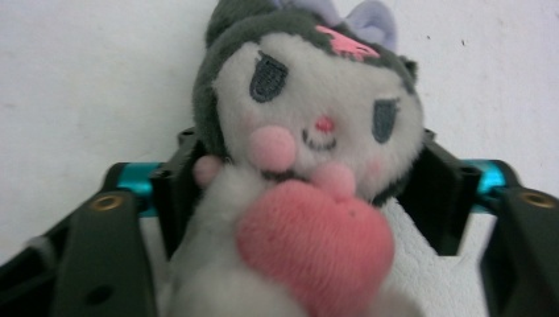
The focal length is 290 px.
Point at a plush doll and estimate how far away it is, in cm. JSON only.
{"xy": [309, 118], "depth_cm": 6.2}
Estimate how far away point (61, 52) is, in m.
0.111
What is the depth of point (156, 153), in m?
0.104
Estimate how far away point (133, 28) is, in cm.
11.9
